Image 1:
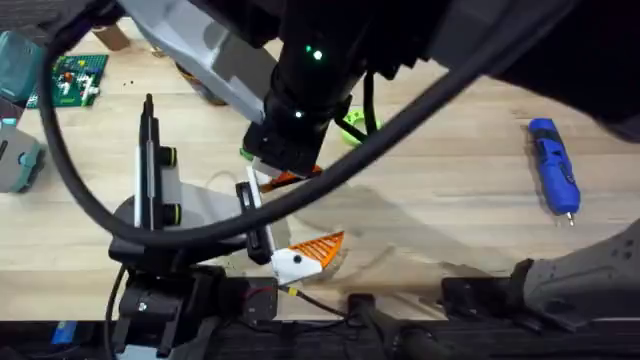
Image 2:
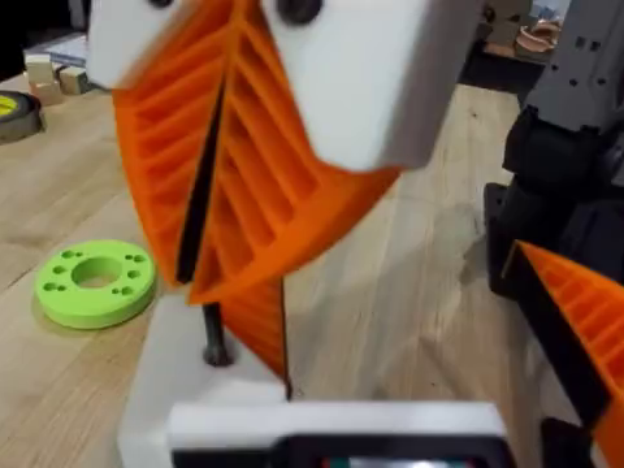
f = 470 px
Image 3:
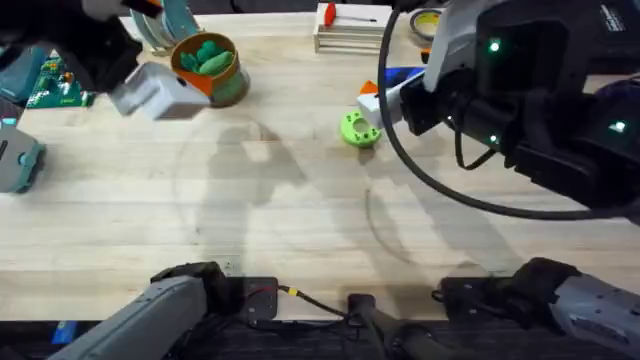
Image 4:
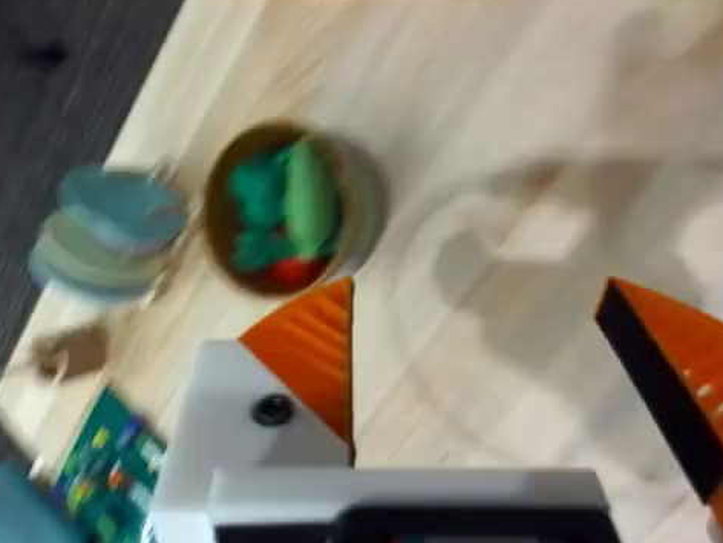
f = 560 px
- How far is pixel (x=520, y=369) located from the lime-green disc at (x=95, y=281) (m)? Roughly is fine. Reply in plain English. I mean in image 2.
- Close to 0.34 meters.
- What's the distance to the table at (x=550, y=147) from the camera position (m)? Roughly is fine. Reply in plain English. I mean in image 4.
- Looks like 0.45 meters.
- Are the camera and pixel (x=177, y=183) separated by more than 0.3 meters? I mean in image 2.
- no
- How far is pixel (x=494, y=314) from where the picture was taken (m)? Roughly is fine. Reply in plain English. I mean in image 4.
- About 0.47 meters from the camera.
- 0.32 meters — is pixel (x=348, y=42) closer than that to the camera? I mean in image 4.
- no
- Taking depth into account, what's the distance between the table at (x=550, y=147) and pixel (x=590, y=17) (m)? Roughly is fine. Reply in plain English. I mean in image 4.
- 0.10 meters or so.
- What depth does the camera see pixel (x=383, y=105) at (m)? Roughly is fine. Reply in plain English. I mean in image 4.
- Its depth is about 0.50 meters.
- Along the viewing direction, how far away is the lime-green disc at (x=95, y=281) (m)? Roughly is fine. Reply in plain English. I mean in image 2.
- About 0.38 meters from the camera.
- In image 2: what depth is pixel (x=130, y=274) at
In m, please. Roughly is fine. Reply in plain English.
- I'd say 0.37 meters.
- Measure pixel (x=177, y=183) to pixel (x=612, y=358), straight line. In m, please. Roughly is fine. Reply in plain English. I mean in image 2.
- About 0.13 meters apart.
